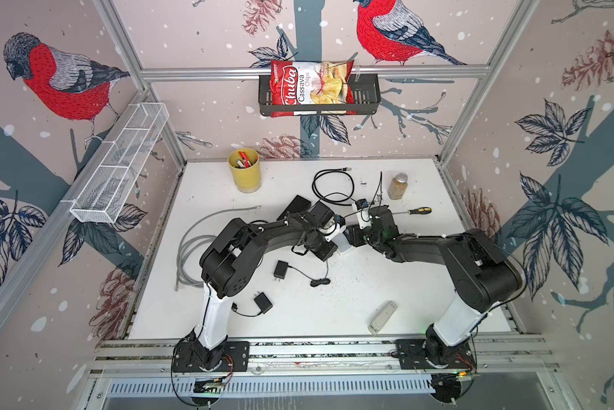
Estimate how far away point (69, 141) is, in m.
0.689
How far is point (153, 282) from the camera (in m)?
0.887
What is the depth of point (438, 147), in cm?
122.6
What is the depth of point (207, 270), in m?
0.544
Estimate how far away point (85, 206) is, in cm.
67.6
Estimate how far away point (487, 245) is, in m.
0.518
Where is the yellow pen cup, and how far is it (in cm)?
(245, 164), 106.4 cm
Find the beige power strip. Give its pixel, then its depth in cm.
(383, 317), 78.0 cm
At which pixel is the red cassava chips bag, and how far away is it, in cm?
(292, 83), 89.1 cm
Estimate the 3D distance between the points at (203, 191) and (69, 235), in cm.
48.9
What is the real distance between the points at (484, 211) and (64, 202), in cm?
128.2
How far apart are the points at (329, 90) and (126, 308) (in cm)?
96.2
